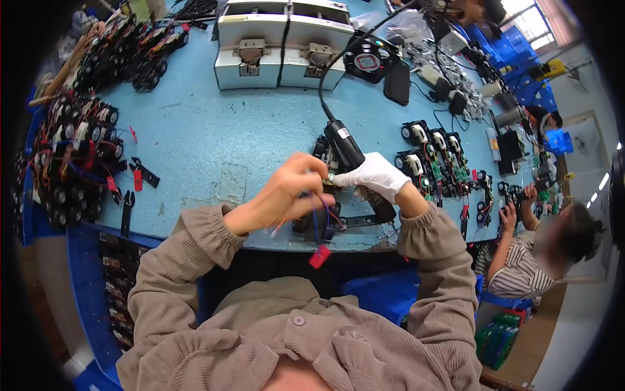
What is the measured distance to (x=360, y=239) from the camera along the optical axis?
0.391m

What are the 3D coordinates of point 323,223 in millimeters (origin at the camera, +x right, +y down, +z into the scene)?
(6, 42, 345)

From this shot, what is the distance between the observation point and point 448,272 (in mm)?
252

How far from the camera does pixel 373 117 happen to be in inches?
17.04

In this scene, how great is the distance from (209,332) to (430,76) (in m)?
0.791

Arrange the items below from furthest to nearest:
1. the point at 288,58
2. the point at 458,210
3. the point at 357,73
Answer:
the point at 458,210
the point at 357,73
the point at 288,58

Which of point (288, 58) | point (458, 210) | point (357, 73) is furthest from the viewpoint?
point (458, 210)

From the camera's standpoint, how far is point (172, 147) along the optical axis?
0.298 meters

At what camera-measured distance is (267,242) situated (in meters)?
0.338

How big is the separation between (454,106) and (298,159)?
0.623m

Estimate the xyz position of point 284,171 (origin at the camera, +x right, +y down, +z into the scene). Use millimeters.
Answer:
(-47, -37, 261)

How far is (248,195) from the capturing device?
33.7 cm

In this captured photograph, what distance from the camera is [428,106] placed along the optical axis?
1.630 feet

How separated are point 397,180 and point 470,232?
46.3 cm

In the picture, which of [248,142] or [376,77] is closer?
[248,142]

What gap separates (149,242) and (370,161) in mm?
437

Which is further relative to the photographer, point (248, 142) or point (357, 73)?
point (357, 73)

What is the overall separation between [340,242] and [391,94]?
1.284 ft

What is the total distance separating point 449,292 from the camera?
0.235m

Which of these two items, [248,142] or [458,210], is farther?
[458,210]

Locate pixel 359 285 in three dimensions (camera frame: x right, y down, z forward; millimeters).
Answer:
(152, 333, 712)

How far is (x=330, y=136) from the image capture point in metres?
0.329

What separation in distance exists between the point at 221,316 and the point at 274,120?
35.4 centimetres
